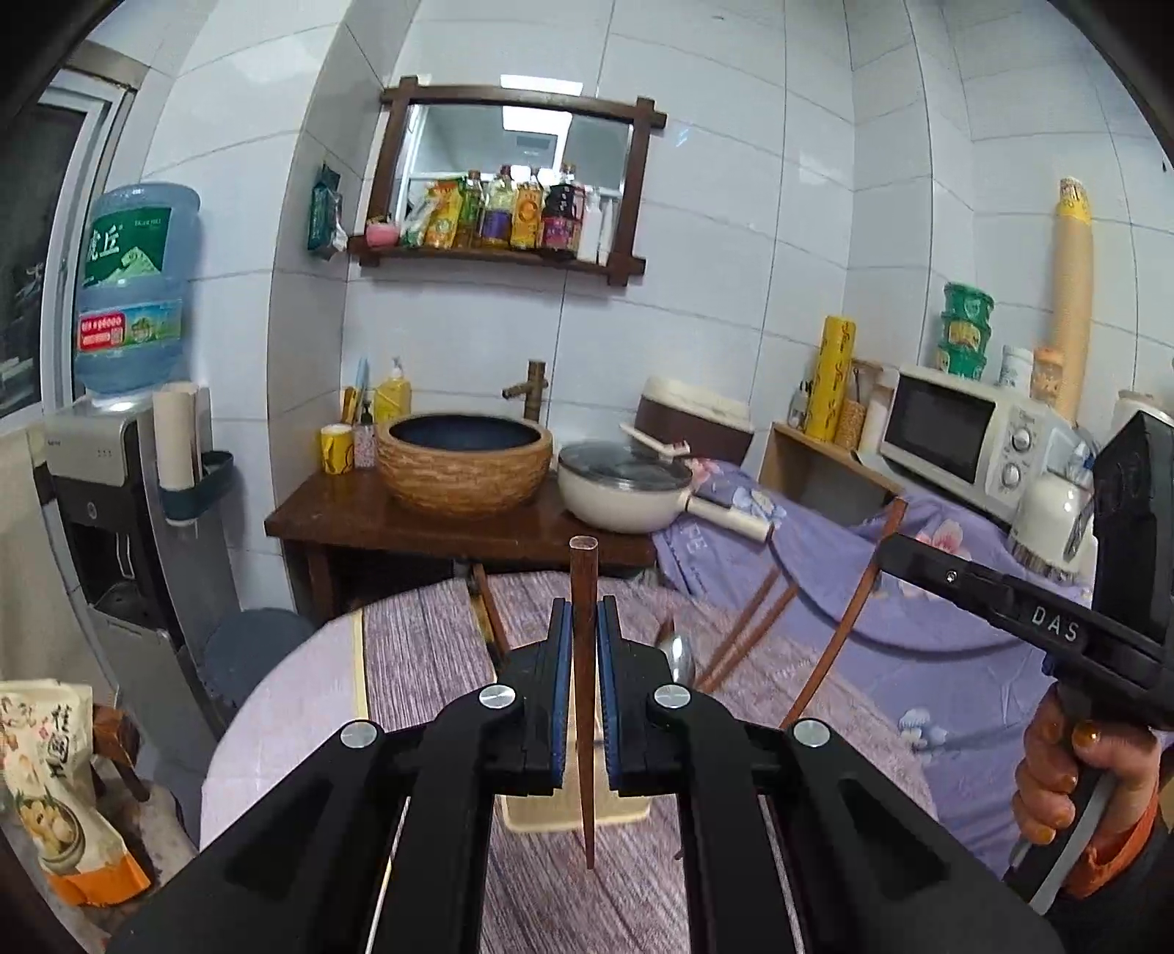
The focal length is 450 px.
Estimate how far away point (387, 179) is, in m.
0.881
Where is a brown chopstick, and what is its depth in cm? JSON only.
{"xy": [870, 577], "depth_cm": 17.8}
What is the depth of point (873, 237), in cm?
102.2
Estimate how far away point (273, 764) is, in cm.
29.8
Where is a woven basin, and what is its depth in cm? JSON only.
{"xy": [450, 465], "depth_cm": 78.3}
